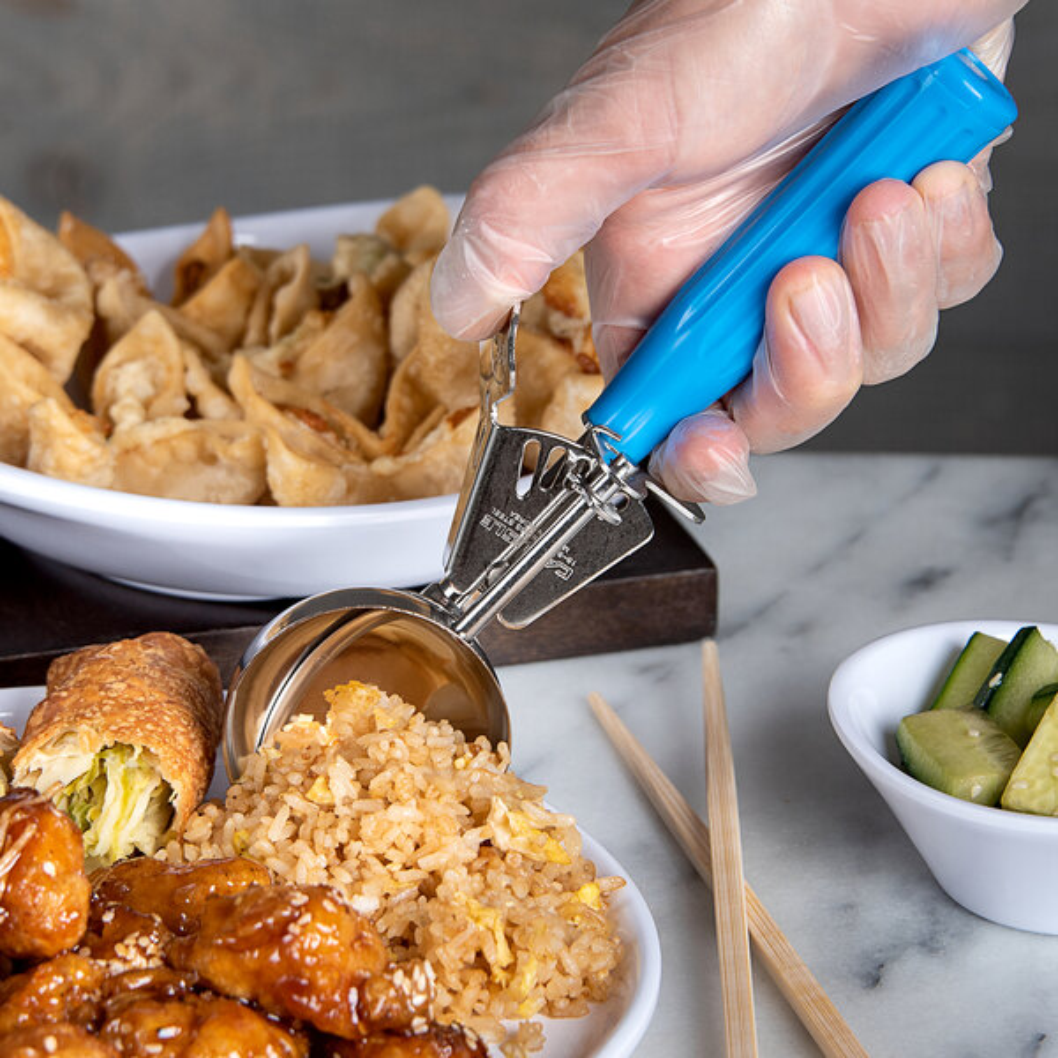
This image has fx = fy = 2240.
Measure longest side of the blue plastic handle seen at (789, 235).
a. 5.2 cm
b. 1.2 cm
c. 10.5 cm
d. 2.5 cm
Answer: c
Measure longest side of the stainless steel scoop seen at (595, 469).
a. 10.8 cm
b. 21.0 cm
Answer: b
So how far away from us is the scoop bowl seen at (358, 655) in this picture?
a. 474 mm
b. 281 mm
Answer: a
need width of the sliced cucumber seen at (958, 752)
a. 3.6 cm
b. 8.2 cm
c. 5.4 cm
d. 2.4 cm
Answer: d
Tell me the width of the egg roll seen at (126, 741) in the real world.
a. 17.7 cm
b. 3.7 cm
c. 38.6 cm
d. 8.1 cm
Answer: b
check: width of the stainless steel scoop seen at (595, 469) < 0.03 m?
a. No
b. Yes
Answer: a
